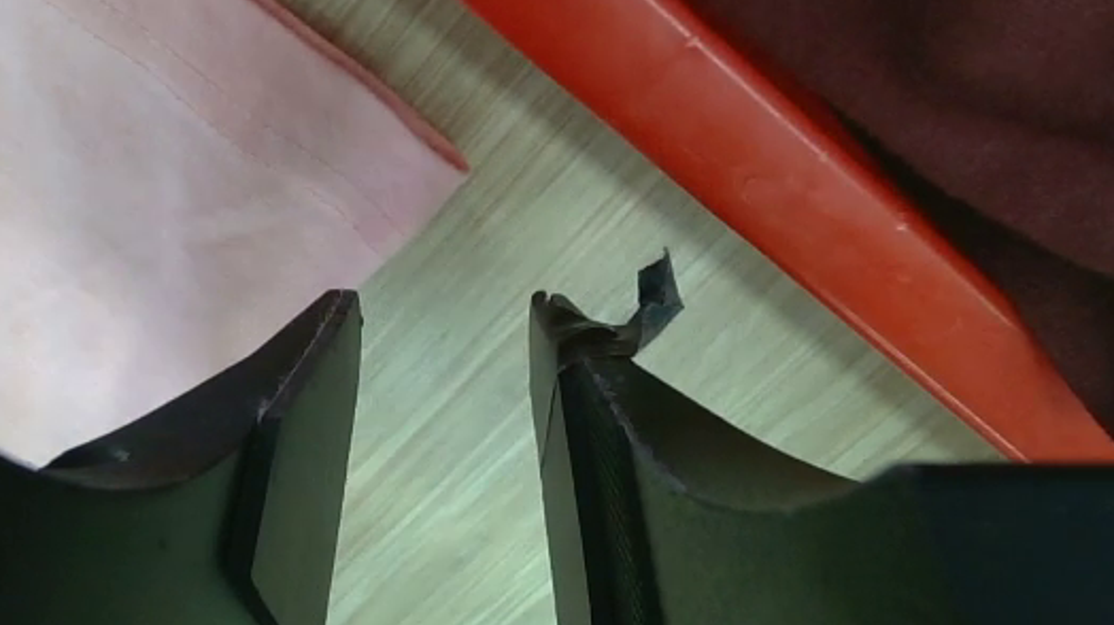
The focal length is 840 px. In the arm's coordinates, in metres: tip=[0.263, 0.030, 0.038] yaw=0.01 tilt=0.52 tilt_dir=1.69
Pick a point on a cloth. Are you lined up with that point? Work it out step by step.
Cloth: at (75, 169)
Where the gripper would land: (454, 257)
Gap right in the image ≈ -0.079 m
Gap up in the image ≈ 0.019 m
Image right, in the arm's axes = (cos(yaw), sin(yaw)) = (cos(0.01), sin(0.01)) = (1.000, 0.010)
Image up, in the arm's axes = (-sin(yaw), cos(yaw)) = (-0.010, 1.000)
Move = gap right × image right + gap up × image up = -0.079 × (1.000, 0.010) + 0.019 × (-0.010, 1.000) = (-0.079, 0.018) m
Target = tip + move = (0.263, 0.030) + (-0.079, 0.018) = (0.184, 0.048) m
Distance to move = √((-0.079)² + 0.018²) = 0.081 m
Lined up (within 0.02 m)? 0.081 ≥ 0.02, so no
